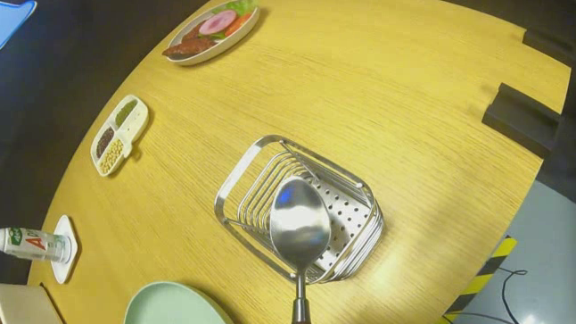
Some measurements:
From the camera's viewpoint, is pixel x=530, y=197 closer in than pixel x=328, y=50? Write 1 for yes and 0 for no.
0
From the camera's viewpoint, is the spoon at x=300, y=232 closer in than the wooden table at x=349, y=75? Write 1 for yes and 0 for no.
1
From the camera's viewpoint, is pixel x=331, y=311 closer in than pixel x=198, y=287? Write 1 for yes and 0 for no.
1
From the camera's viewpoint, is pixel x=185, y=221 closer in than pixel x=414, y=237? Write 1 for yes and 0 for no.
0
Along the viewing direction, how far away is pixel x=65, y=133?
Roughly 57.3 cm.
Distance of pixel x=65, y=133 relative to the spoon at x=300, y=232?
Approximately 71.5 cm.
